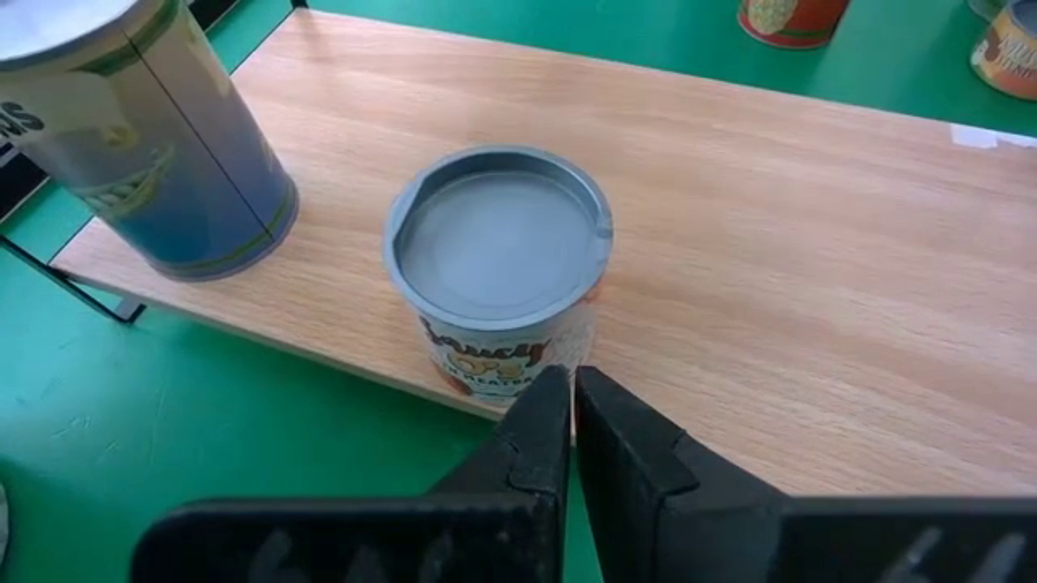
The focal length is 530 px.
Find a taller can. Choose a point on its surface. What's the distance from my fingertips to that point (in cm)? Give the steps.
Where the fingertips would meet: pixel (571, 388), depth ≈ 11.0 cm
Taller can: pixel (154, 138), depth ≈ 16.0 cm
Forward = object depth − fingertip depth = 16.0 − 11.0 = 5.0 cm
Right of the fingertips ≈ -12.4 cm
Down from the fingertips ≈ -6.8 cm
Distance = √(forward² + right² + down²) = √(5.0² + (-12.4)² + (-6.8)²) = 15.0 cm
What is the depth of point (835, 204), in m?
0.22
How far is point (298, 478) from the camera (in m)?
0.21
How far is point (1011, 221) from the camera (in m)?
0.21
